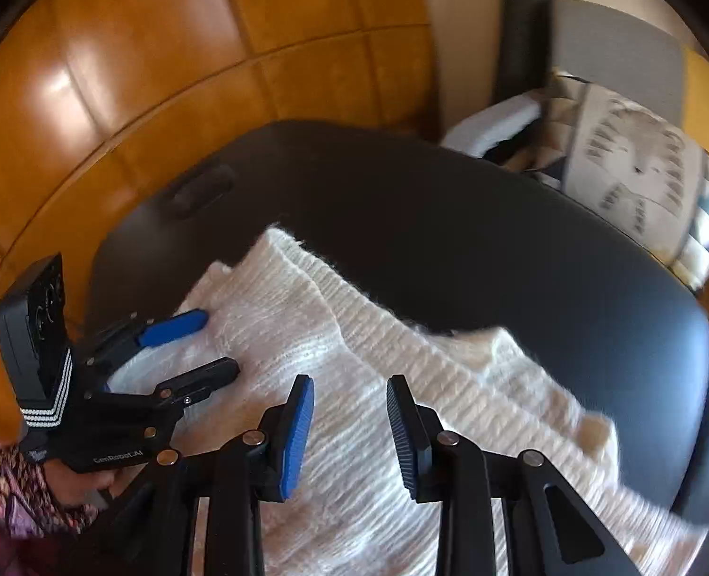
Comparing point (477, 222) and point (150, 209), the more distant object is point (150, 209).
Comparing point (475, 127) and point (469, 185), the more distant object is point (475, 127).
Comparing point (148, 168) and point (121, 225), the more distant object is point (148, 168).
